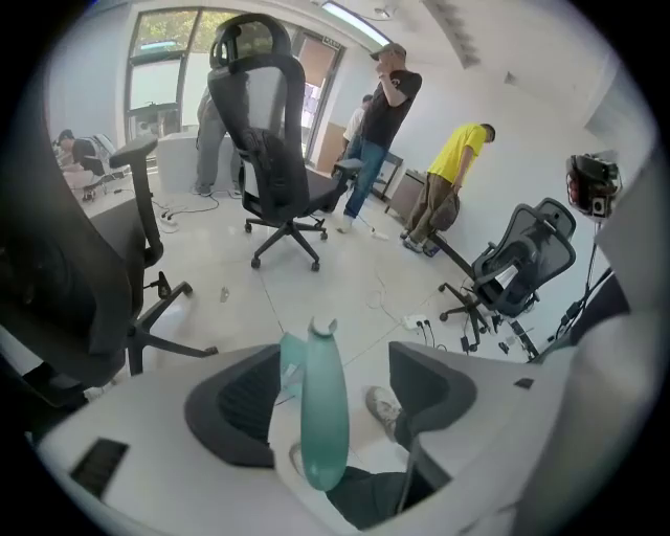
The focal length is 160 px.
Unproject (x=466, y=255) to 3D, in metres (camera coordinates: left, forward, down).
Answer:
(-2.539, 2.617, -0.175)

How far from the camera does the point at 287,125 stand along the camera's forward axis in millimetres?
466

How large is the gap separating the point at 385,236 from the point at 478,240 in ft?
6.274

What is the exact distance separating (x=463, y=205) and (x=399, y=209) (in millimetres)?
1293

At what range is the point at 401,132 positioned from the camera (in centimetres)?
306.0

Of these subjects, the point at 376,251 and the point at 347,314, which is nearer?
the point at 347,314

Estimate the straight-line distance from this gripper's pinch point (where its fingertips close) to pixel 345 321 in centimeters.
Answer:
116.6

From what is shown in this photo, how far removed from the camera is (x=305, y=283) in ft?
4.394

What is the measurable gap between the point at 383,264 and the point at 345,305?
2.734 ft

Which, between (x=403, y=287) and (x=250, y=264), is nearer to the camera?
(x=250, y=264)

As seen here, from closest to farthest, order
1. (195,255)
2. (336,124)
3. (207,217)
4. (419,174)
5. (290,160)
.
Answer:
1. (290,160)
2. (195,255)
3. (207,217)
4. (419,174)
5. (336,124)

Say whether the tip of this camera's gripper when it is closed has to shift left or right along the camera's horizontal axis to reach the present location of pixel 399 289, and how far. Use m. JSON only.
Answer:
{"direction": "right", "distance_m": 0.669}

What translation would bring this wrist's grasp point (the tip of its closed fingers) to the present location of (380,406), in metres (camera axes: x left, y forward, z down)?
(-0.252, 0.643, 0.816)

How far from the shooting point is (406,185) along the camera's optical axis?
9.061 feet

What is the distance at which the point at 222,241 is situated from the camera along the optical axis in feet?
4.392

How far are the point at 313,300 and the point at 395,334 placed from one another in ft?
2.474

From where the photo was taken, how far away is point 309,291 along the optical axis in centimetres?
129.4

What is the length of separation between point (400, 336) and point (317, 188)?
4.528 feet

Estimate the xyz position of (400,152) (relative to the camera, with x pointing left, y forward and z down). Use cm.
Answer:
(-153.1, 324.1, -276.7)

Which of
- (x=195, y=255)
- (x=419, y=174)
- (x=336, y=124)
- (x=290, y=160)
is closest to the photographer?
(x=290, y=160)

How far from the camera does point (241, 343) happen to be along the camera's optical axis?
852mm

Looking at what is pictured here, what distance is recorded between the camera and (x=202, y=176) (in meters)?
1.580

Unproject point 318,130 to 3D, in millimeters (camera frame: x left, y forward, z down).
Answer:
(537, 3606, -3769)

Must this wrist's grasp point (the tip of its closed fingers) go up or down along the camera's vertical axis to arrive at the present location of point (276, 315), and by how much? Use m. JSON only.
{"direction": "down", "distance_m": 0.312}

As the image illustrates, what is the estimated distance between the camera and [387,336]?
47.96 inches

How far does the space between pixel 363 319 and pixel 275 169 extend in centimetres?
121.9

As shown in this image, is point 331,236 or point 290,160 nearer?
point 290,160
